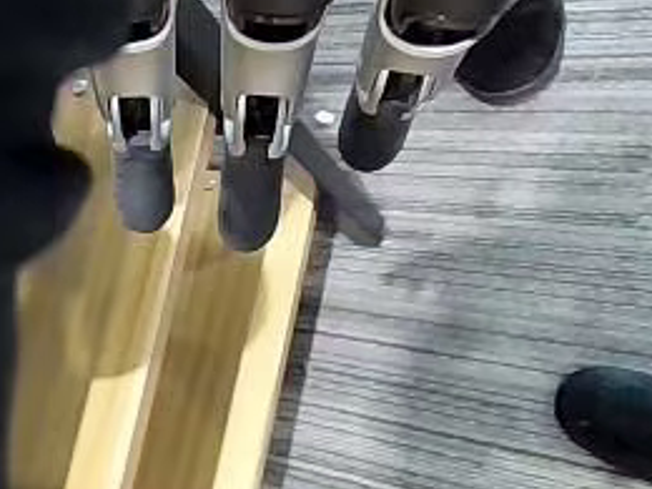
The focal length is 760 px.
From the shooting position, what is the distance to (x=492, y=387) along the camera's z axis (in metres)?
0.567

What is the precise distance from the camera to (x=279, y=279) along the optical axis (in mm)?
537

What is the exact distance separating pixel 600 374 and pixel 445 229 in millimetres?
148

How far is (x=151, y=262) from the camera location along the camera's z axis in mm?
368

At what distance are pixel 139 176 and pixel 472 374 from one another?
0.458 metres

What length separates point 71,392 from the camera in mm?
357

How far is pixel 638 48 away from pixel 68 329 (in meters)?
0.456

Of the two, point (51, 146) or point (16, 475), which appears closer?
point (51, 146)

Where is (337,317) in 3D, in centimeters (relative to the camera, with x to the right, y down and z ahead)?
(0.7, 6.0, 61.5)

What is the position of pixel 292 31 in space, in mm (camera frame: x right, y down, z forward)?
(-6, -33, 119)

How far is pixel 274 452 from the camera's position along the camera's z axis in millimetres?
602

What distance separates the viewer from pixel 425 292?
59.9 centimetres

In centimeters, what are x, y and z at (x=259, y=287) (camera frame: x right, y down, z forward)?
(-4.8, 3.1, 53.6)

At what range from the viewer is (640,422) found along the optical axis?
51.9 centimetres

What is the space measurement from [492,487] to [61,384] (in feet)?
1.073

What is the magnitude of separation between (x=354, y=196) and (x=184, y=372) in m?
0.178

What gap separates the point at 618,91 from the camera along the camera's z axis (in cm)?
59.1

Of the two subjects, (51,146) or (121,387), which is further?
(121,387)

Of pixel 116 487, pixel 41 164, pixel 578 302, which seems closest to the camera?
pixel 41 164

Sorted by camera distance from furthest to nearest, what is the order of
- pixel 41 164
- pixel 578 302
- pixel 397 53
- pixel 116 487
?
1. pixel 578 302
2. pixel 116 487
3. pixel 397 53
4. pixel 41 164

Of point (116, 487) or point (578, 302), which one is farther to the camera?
point (578, 302)

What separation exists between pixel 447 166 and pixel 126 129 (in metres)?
0.494

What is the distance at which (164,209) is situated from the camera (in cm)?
16.1
